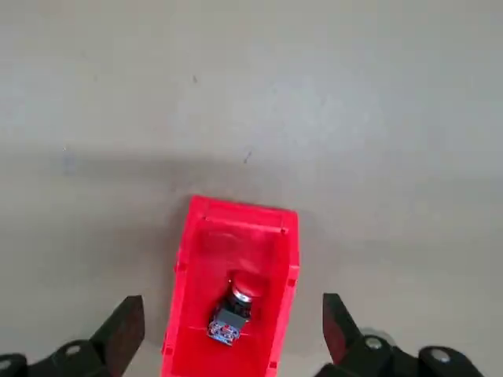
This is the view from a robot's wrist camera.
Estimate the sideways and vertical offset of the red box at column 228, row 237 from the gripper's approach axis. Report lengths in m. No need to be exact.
left: 0.02, down: 0.02

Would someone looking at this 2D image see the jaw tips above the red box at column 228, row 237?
no

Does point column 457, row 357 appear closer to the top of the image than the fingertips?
no

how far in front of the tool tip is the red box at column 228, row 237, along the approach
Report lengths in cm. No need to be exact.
19

